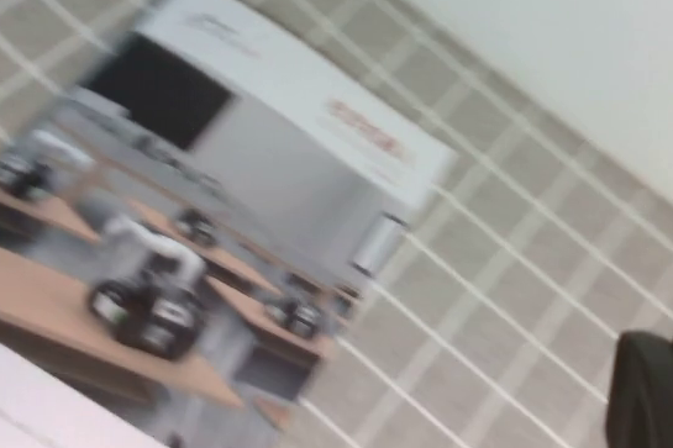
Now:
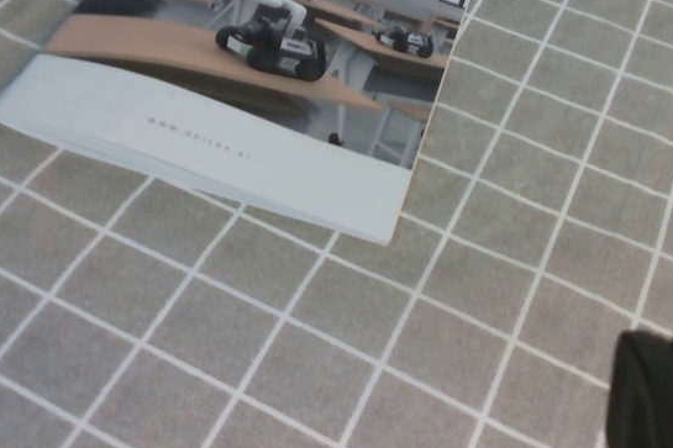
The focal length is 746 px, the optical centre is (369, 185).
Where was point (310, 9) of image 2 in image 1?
[205, 262]
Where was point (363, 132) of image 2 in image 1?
[210, 436]
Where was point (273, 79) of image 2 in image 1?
[133, 356]
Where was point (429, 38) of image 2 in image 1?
[321, 314]
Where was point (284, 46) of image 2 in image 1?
[161, 311]
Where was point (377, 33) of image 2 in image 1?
[267, 302]
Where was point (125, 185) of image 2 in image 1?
out of view
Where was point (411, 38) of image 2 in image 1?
[303, 312]
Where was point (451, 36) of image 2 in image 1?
[344, 313]
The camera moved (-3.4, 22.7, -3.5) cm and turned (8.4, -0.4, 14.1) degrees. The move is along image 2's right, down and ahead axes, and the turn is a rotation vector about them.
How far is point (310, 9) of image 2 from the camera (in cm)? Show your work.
Same point in image 1: (205, 262)
Lens distortion: small
Corrected for the turn = (205, 262) rotated by (-8.4, 0.4, -14.1) degrees = (244, 412)
Parallax in y = 412 - 9 = 403 px
Pixels from centre = 412 - 185 = 227 px
Depth = (focal length · move down - pixels from centre · move ahead) / parallax = (746 · 22.7 - 227 · (-3.5)) / 403 = (16934.2 - (-794.5)) / 403 = 17728.7 / 403 = 44.0 cm
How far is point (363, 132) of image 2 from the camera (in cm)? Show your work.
Same point in image 1: (210, 436)
Lens distortion: small
Corrected for the turn = (210, 436) rotated by (-8.4, 0.4, -14.1) degrees = (289, 597)
Parallax in y = 597 - 132 = 465 px
Pixels from centre = 597 - 185 = 412 px
Depth = (focal length · move down - pixels from centre · move ahead) / parallax = (746 · 22.7 - 412 · (-3.5)) / 465 = (16934.2 - (-1442)) / 465 = 18376.2 / 465 = 39.5 cm
